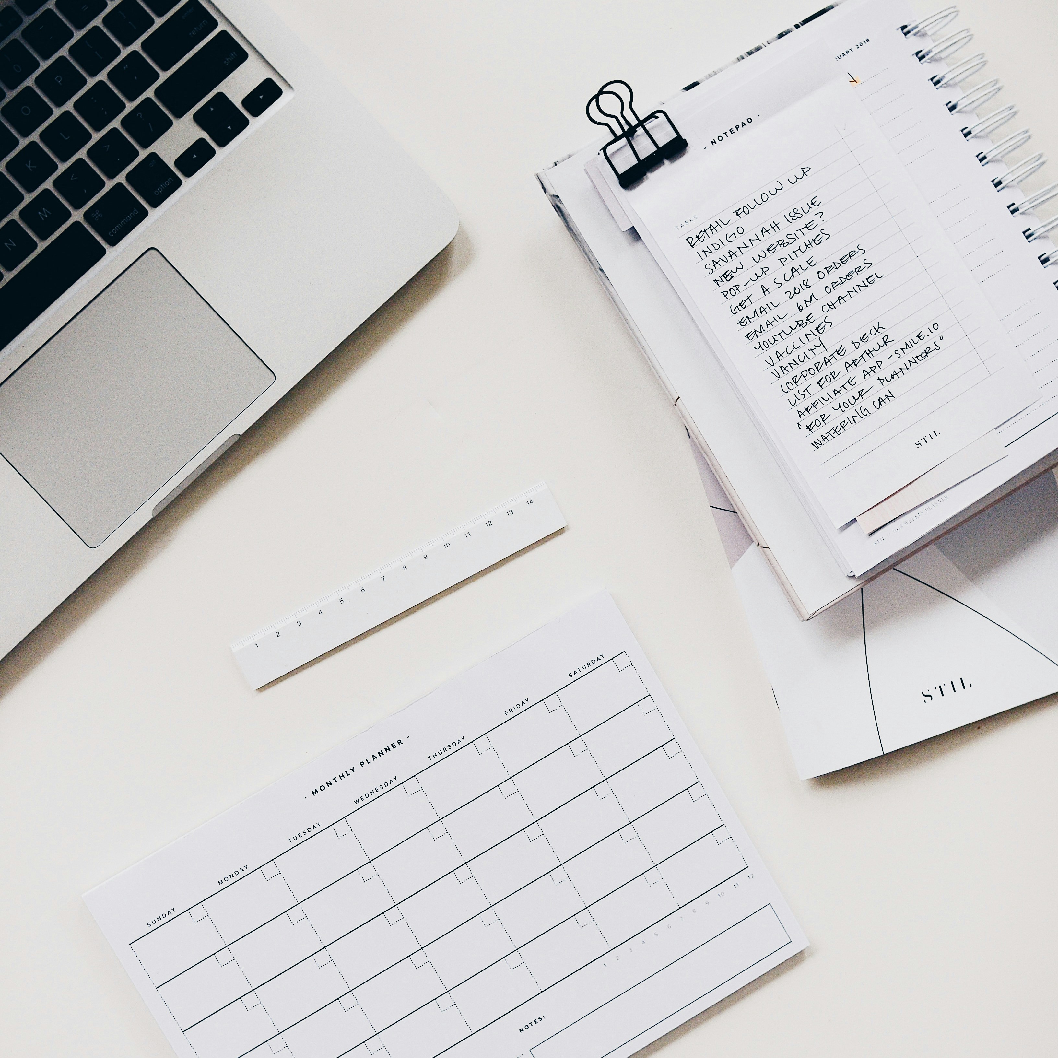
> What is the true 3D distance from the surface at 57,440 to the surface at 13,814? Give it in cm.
About 17 cm.
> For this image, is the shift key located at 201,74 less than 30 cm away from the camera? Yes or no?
No
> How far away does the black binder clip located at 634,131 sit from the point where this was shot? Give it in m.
0.53 m from the camera.
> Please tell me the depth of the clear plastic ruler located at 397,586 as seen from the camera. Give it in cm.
Roughly 56 cm.
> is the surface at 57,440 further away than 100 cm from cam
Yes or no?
No
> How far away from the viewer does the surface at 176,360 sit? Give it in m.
It's roughly 0.53 m from the lens.
